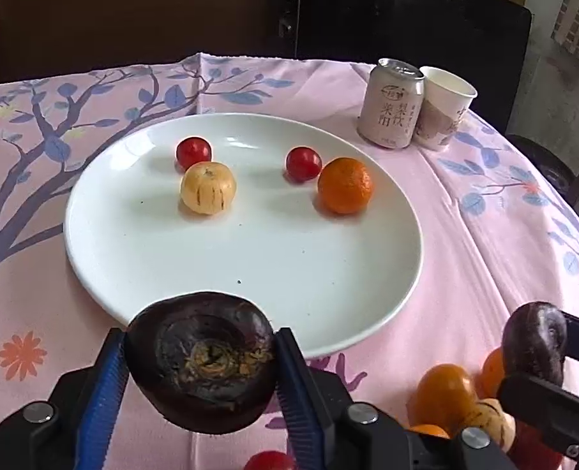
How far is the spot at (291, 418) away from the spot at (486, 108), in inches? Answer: Estimated: 61.7 inches.
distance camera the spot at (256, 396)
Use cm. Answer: Its depth is about 10.2 centimeters.
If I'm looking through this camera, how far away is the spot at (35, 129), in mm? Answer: Somewhere near 354 millimeters.
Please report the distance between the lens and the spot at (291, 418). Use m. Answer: Around 0.096 meters.
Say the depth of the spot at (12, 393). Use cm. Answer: Depth: 16.8 centimeters.
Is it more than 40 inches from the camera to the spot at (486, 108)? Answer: Yes.
